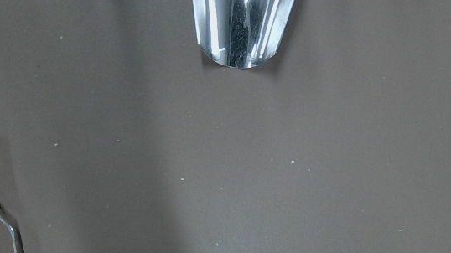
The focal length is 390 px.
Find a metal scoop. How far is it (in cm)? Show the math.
Position in the image: (246, 1)
Edge pixels: (193, 9), (292, 9)
Size in pixels = 292 - 193 = 99 px
Physical size ≈ 8.2 cm
Distance from the camera = focal length × physical size / size in pixels = 390 × 8.2 / 99 = 32.3 cm
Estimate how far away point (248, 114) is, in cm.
35.1
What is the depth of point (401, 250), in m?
0.364
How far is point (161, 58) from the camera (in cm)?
34.6
